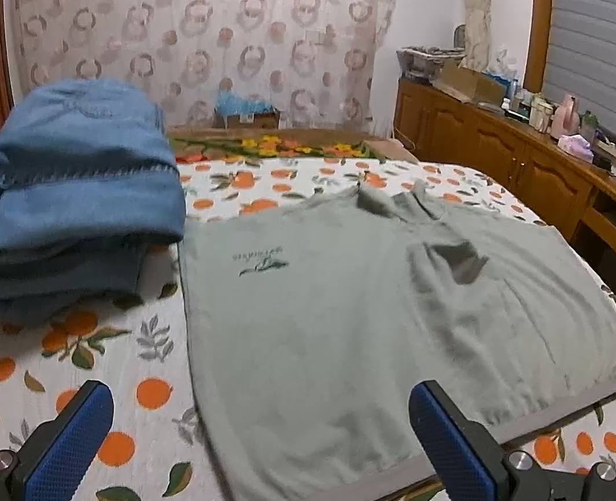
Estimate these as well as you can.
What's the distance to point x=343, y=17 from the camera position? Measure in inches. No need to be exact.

73 in.

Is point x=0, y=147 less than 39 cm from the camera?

Yes.

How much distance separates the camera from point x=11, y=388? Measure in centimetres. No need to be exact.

15 cm.

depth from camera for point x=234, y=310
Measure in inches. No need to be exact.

9 in.

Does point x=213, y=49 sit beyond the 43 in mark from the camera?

Yes.

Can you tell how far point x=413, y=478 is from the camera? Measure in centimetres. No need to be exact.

15 cm.

